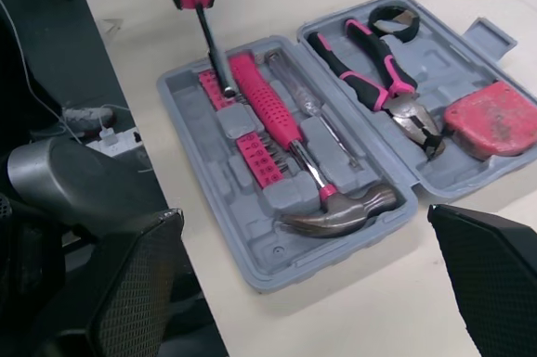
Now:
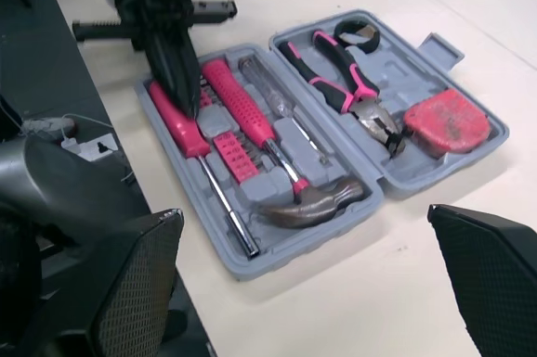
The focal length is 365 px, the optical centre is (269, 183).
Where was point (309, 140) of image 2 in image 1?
[339, 141]
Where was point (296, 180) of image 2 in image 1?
[323, 186]
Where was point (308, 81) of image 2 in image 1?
[339, 75]
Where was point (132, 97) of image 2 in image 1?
[154, 95]
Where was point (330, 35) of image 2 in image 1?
[363, 24]
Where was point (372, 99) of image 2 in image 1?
[408, 95]
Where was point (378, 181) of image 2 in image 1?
[413, 188]
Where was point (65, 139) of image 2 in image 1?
[103, 129]
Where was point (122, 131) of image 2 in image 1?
[144, 130]
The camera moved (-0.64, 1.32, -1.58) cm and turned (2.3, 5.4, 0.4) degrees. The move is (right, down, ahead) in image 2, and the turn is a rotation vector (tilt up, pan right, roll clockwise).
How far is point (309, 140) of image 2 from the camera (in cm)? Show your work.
Same point in image 1: (339, 141)
Lens distortion: small
With the camera's turn undone = (339, 141) rotated by (-2.3, -5.4, -0.4) degrees = (303, 156)
Parallax in y = 156 − 140 = 16 px
Pixels from centre = 156 − 183 = -27 px
Depth = (focal length × move down − pixels from centre × move ahead) / parallax = (365 × 1.32 − (-27) × (-1.58)) / 16 = (481.8 − 42.66) / 16 = 439.14 / 16 = 27.4 cm
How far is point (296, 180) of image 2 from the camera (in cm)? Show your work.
Same point in image 1: (323, 186)
Lens distortion: small
With the camera's turn undone = (323, 186) rotated by (-2.3, -5.4, -0.4) degrees = (288, 200)
Parallax in y = 200 − 180 = 20 px
Pixels from centre = 200 − 183 = 17 px
Depth = (focal length × move down − pixels from centre × move ahead) / parallax = (365 × 1.32 − 17 × (-1.58)) / 20 = (481.8 − (-26.86)) / 20 = 508.66 / 20 = 25.4 cm
